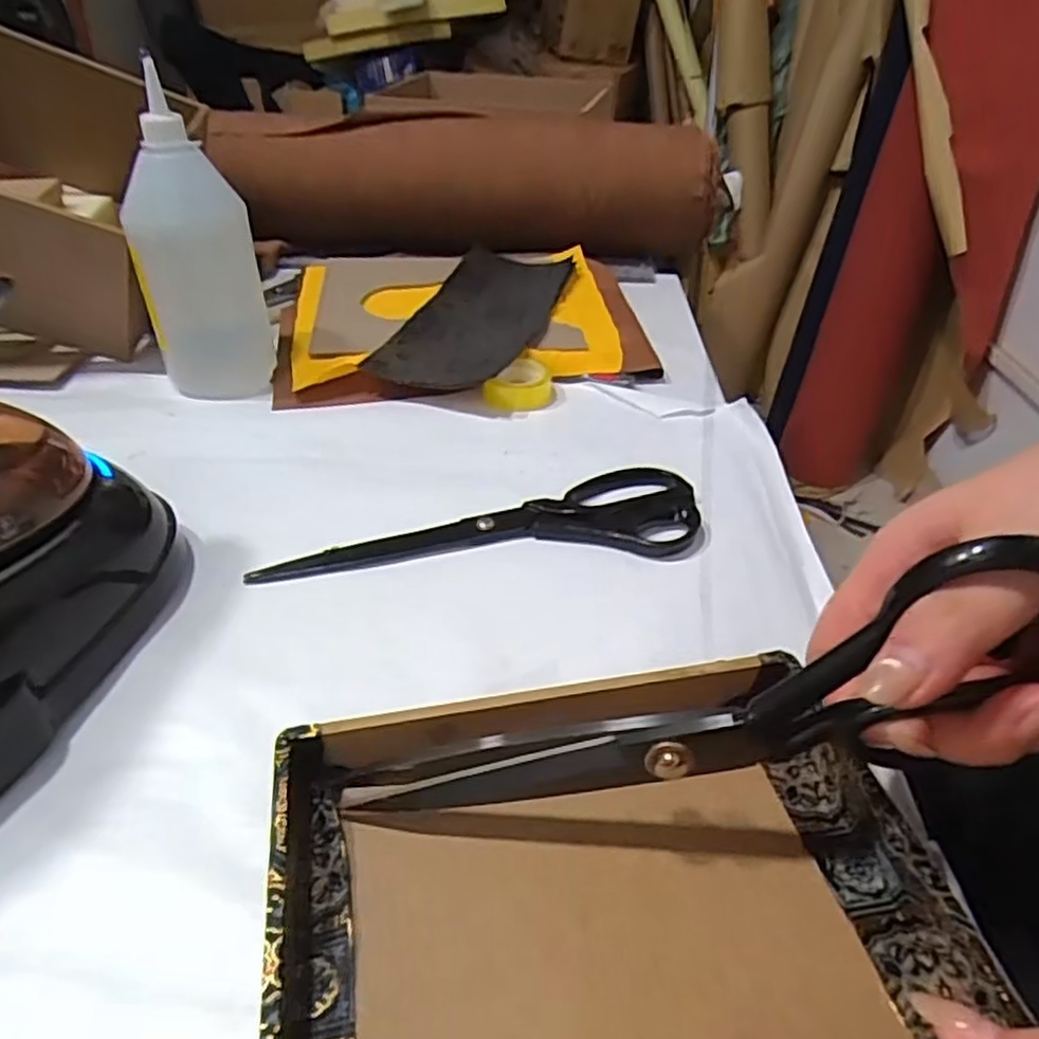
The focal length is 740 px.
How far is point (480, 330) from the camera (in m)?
0.590
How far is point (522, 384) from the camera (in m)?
0.515
